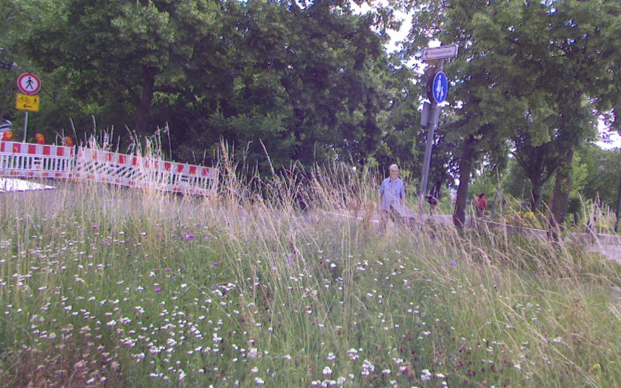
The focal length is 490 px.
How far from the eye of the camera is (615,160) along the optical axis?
66.1m

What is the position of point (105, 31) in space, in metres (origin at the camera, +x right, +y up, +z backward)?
(-6.63, 5.10, -16.67)

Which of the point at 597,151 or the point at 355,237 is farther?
the point at 597,151

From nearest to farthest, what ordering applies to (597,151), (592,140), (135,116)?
(592,140)
(135,116)
(597,151)

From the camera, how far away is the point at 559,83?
10.6m

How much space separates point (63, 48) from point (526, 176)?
77.5 ft

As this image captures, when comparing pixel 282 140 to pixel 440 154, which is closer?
pixel 282 140

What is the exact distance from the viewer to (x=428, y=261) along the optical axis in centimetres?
568

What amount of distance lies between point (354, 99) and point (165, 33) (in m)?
6.86

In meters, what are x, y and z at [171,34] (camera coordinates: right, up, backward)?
(-4.23, 4.72, -15.51)

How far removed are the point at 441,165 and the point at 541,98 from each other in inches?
1354

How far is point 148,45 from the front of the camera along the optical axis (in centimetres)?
1520

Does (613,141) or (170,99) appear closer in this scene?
(170,99)

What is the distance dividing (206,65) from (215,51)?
2.63 ft

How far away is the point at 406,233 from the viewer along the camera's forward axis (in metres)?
5.84

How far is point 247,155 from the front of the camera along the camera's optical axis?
1662 cm

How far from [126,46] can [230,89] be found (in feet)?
11.5

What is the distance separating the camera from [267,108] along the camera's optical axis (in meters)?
18.7

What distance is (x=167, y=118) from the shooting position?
773 inches

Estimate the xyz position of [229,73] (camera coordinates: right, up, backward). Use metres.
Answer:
(-2.91, 4.22, -18.21)

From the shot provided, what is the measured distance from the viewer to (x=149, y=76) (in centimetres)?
1864

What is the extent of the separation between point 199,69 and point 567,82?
39.1 feet

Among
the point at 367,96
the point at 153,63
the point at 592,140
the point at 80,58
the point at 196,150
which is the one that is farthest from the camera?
the point at 80,58
